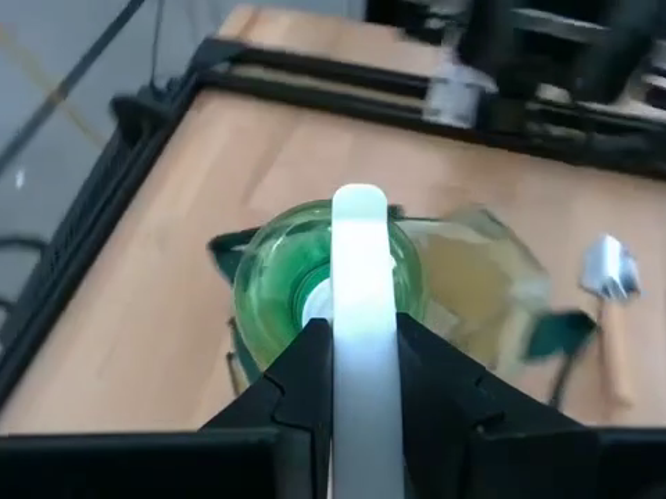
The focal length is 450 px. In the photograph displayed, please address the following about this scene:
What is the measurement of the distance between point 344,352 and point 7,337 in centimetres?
41.3

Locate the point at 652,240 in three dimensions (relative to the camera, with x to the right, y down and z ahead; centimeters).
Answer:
(31.7, -0.9, 45.8)

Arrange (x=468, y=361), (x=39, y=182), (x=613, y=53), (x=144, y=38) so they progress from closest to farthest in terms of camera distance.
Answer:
(x=468, y=361), (x=613, y=53), (x=39, y=182), (x=144, y=38)

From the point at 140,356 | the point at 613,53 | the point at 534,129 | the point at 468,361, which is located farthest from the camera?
the point at 534,129

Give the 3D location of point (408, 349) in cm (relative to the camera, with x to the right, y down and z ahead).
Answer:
(1.4, 1.9, 8.5)

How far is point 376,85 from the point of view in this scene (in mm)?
550

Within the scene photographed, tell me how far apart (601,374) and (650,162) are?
0.804 feet

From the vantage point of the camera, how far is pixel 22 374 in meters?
0.376

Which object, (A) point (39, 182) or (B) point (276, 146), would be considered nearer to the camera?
(B) point (276, 146)

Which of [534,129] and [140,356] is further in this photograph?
[534,129]

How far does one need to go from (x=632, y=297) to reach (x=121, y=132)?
56.6 centimetres

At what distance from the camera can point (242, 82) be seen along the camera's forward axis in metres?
0.544

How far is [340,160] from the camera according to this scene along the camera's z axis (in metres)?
0.505

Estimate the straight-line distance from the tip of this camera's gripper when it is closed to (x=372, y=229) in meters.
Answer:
0.026

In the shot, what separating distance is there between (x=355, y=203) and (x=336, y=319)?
0.111ft

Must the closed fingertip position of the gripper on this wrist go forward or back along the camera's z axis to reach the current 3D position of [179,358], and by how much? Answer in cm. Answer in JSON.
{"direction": "forward", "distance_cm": 27.8}

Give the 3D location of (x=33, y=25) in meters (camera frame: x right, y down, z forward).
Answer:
(-1.344, -1.007, 1.945)

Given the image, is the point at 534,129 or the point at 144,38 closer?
the point at 534,129

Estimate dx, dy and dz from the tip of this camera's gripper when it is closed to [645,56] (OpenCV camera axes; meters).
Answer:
(0.161, -0.123, 0.135)

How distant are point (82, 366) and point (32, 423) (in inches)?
2.24

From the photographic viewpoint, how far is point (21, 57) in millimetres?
1840

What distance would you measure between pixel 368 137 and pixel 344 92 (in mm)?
68

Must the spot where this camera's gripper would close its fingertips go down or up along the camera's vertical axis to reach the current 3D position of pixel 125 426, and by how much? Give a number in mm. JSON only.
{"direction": "down", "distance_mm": 126}

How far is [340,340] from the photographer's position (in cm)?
9.5

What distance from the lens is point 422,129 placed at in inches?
20.55

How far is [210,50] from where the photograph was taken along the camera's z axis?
0.563m

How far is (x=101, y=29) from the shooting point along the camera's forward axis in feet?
6.355
